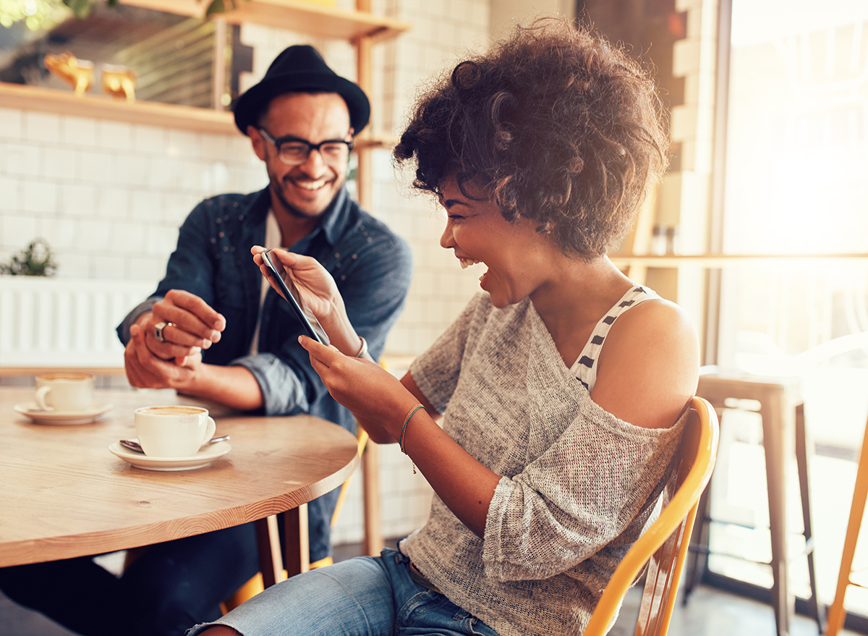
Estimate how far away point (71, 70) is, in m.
2.68
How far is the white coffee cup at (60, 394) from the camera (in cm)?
134.6
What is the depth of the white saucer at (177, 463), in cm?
103.0
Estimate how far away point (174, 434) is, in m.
1.03
